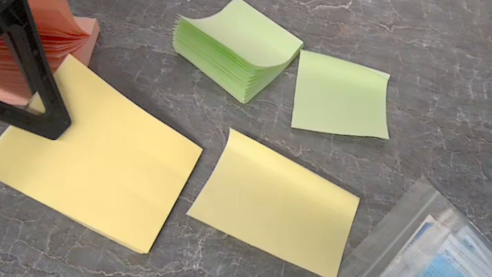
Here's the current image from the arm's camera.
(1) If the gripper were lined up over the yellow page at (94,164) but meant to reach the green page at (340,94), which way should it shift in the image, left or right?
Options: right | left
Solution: right
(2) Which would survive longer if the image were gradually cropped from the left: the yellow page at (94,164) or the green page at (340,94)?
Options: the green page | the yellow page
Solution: the green page
